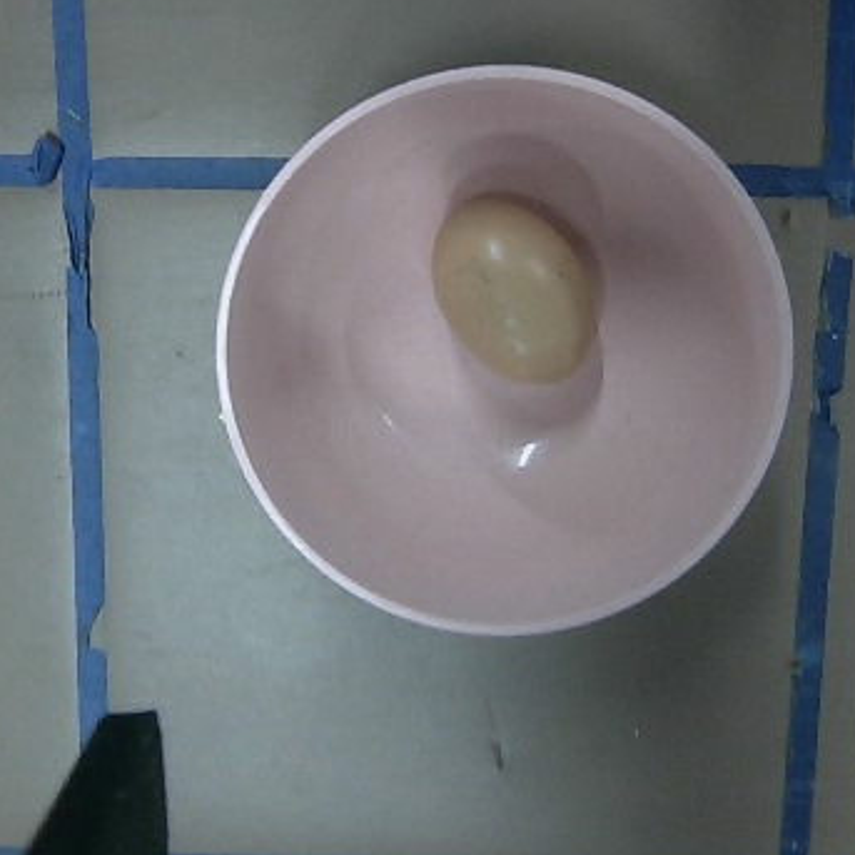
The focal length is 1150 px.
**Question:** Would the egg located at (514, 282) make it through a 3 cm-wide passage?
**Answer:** no

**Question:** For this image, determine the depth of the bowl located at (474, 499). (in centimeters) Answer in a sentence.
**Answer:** From the lens, the bowl located at (474, 499) is about 35.5 cm away.

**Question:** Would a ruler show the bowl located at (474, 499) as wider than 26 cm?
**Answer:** no

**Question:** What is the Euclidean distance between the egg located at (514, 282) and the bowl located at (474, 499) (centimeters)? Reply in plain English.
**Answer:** Straight-line distance, the egg located at (514, 282) to the bowl located at (474, 499): 7.5 cm.

